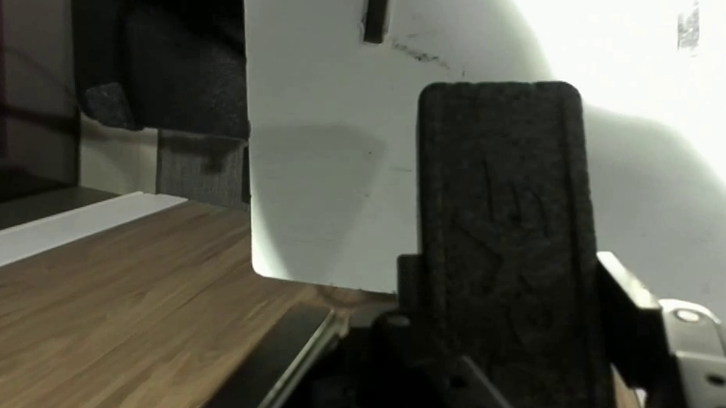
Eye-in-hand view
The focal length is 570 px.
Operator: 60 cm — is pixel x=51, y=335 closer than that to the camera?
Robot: no
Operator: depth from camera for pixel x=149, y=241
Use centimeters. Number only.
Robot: 116.7
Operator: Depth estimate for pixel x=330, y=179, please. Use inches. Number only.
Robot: 12.5
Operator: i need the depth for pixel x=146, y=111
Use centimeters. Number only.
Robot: 40.9
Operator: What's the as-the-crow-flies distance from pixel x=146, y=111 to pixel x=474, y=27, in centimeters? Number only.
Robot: 24.1
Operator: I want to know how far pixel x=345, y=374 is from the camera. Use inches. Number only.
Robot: 4.5
